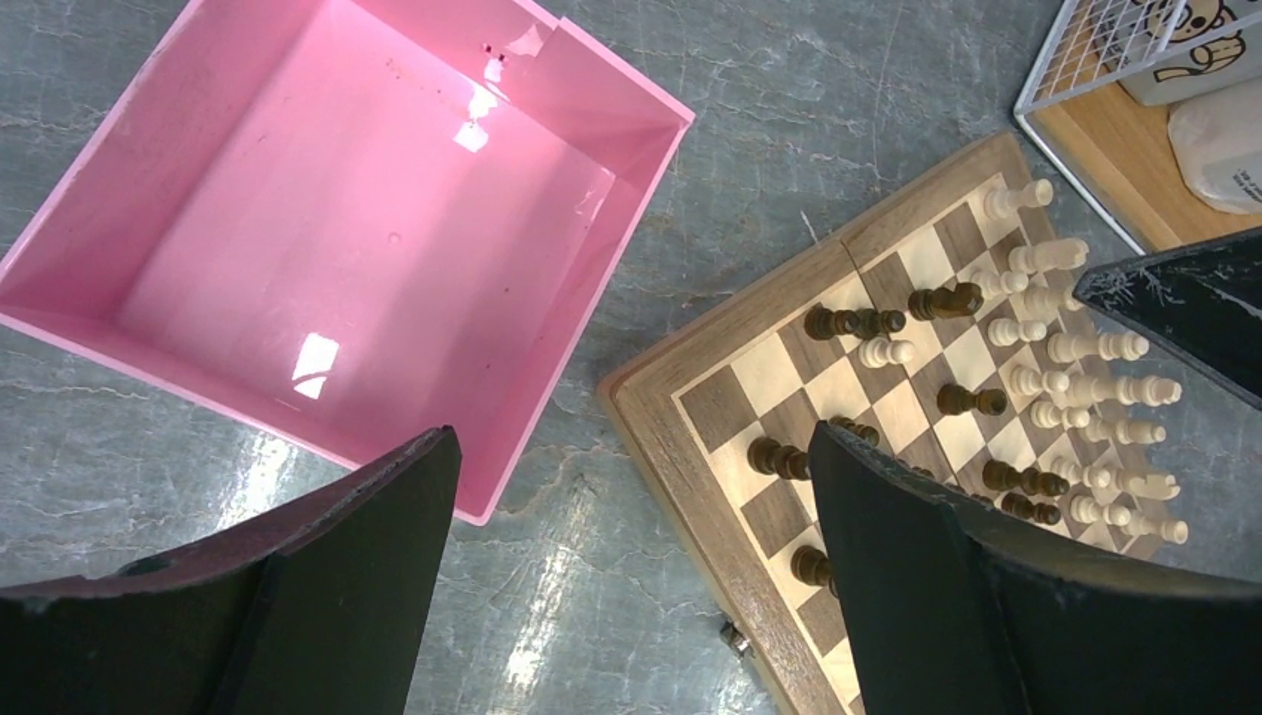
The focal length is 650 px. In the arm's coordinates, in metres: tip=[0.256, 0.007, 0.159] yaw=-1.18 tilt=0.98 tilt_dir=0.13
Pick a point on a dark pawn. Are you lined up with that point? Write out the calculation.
Dark pawn: at (957, 301)
Spot straight below the gripper: (517, 416)
Error right in the picture ≈ 0.203 m
Error up in the picture ≈ 0.055 m
Picture right, in the arm's axes = (cos(yaw), sin(yaw)) = (cos(-1.18), sin(-1.18)) = (0.381, -0.925)
Picture up, in the arm's axes = (-sin(yaw), cos(yaw)) = (0.925, 0.381)
Move = error right * picture right + error up * picture up = 0.203 * (0.381, -0.925) + 0.055 * (0.925, 0.381) = (0.128, -0.167) m
Target = tip + move = (0.256, 0.007) + (0.128, -0.167) = (0.384, -0.160) m
Distance to move = sqrt(0.128^2 + (-0.167)^2) = 0.210 m
Lined up (within 0.02 m)? 0.210 >= 0.02, so no
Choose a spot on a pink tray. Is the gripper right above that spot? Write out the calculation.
Pink tray: at (322, 245)
Spot straight below the gripper: (517, 416)
Error right in the picture ≈ -0.080 m
Error up in the picture ≈ 0.070 m
Picture right, in the arm's axes = (cos(yaw), sin(yaw)) = (cos(-1.18), sin(-1.18)) = (0.381, -0.925)
Picture up, in the arm's axes = (-sin(yaw), cos(yaw)) = (0.925, 0.381)
Move = error right * picture right + error up * picture up = -0.080 * (0.381, -0.925) + 0.070 * (0.925, 0.381) = (0.034, 0.101) m
Target = tip + move = (0.256, 0.007) + (0.034, 0.101) = (0.290, 0.108) m
Distance to move = sqrt(0.034^2 + 0.101^2) = 0.107 m
Lined up (within 0.02 m)? 0.107 >= 0.02, so no
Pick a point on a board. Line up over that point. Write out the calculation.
Board: at (738, 380)
Spot straight below the gripper: (517, 416)
Error right in the picture ≈ 0.100 m
Error up in the picture ≈ 0.016 m
Picture right, in the arm's axes = (cos(yaw), sin(yaw)) = (cos(-1.18), sin(-1.18)) = (0.381, -0.925)
Picture up, in the arm's axes = (-sin(yaw), cos(yaw)) = (0.925, 0.381)
Move = error right * picture right + error up * picture up = 0.100 * (0.381, -0.925) + 0.016 * (0.925, 0.381) = (0.053, -0.086) m
Target = tip + move = (0.256, 0.007) + (0.053, -0.086) = (0.309, -0.079) m
Distance to move = sqrt(0.053^2 + (-0.086)^2) = 0.101 m
Lined up before the move (within 0.02 m)? 0.101 >= 0.02, so no
